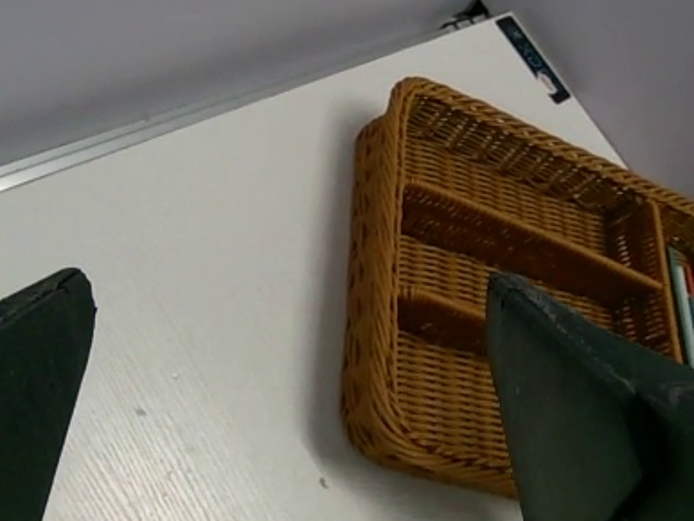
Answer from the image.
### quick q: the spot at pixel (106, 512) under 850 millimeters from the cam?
Yes.

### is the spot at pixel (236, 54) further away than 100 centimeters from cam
No.

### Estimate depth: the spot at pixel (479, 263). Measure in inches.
Approximately 22.6 inches.

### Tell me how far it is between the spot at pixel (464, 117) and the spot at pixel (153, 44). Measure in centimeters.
approx 25.5 centimeters

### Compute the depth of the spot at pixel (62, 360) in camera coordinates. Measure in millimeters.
Roughly 132 millimeters from the viewpoint.

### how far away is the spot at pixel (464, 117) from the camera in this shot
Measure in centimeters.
56.9 centimeters, roughly.

